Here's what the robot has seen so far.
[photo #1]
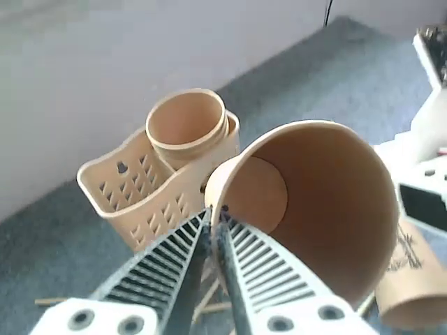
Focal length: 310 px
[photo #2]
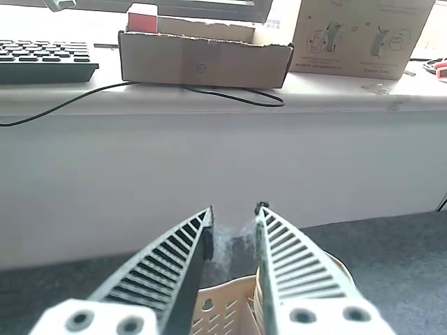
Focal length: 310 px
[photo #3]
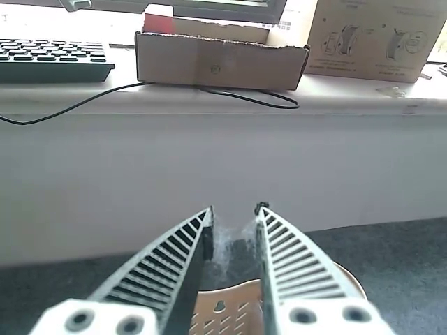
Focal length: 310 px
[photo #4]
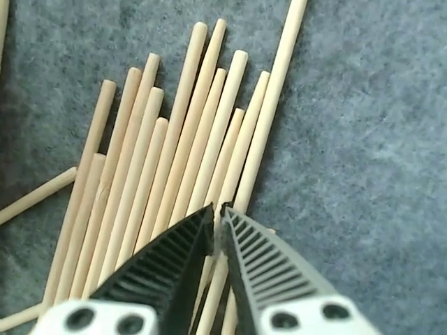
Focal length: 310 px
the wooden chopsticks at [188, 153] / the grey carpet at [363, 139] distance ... 7.0 cm
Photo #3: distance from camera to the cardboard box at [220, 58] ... 33.5 cm
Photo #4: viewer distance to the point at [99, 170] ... 13.5 cm
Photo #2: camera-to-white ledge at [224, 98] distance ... 36.0 cm
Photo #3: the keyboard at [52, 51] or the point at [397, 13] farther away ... the point at [397, 13]
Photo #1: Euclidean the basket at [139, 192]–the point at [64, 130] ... 20.7 cm
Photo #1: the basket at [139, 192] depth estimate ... 34.2 cm
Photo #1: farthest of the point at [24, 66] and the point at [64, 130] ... the point at [64, 130]
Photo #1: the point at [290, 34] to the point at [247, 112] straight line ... 22.1 cm
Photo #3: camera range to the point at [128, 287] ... 8.9 cm
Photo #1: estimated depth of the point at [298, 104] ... 54.2 cm
